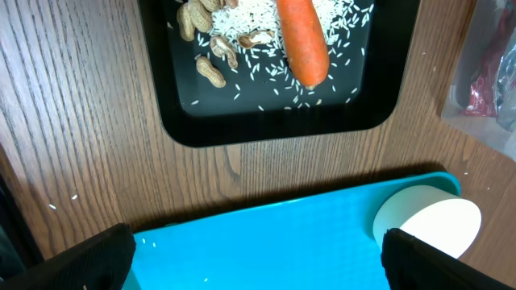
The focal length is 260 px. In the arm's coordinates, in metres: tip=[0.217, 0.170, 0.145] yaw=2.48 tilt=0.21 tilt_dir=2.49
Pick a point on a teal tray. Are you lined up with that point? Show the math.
Teal tray: at (296, 244)
Going straight down, the gripper lands at: (221, 109)
Error right in the image: about 0.082 m
Error up in the image: about -0.178 m
Image right, in the arm's axes = (cos(yaw), sin(yaw)) = (cos(2.48), sin(2.48)) = (-0.789, 0.614)
Image up, in the arm's axes = (-sin(yaw), cos(yaw)) = (-0.614, -0.789)
Move = error right * image right + error up * image up = 0.082 * (-0.789, 0.614) + (-0.178) * (-0.614, -0.789) = (0.045, 0.191) m
New position = tip + move = (0.217, 0.170) + (0.045, 0.191) = (0.262, 0.361) m
Length of the move = sqrt(0.045^2 + 0.191^2) = 0.196 m
Lined up (within 0.02 m)? 0.196 >= 0.02, so no
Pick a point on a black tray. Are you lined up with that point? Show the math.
Black tray: at (224, 121)
Going straight down, the gripper lands at: (221, 109)
Error right in the image: about 0.002 m
Error up in the image: about -0.010 m
Image right, in the arm's axes = (cos(yaw), sin(yaw)) = (cos(2.48), sin(2.48)) = (-0.789, 0.614)
Image up, in the arm's axes = (-sin(yaw), cos(yaw)) = (-0.614, -0.789)
Move = error right * image right + error up * image up = 0.002 * (-0.789, 0.614) + (-0.010) * (-0.614, -0.789) = (0.005, 0.009) m
New position = tip + move = (0.217, 0.170) + (0.005, 0.009) = (0.222, 0.179) m
Length of the move = sqrt(0.005^2 + 0.009^2) = 0.010 m
Lined up (within 0.02 m)? 0.010 < 0.02, so yes
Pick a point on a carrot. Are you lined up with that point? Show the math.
Carrot: at (303, 35)
Going straight down, the gripper lands at: (221, 109)
Error right in the image: about 0.059 m
Error up in the image: about 0.061 m
Image right, in the arm's axes = (cos(yaw), sin(yaw)) = (cos(2.48), sin(2.48)) = (-0.789, 0.614)
Image up, in the arm's axes = (-sin(yaw), cos(yaw)) = (-0.614, -0.789)
Move = error right * image right + error up * image up = 0.059 * (-0.789, 0.614) + 0.061 * (-0.614, -0.789) = (-0.084, -0.012) m
New position = tip + move = (0.217, 0.170) + (-0.084, -0.012) = (0.133, 0.158) m
Length of the move = sqrt((-0.084)^2 + (-0.012)^2) = 0.085 m
Lined up (within 0.02 m)? 0.085 >= 0.02, so no
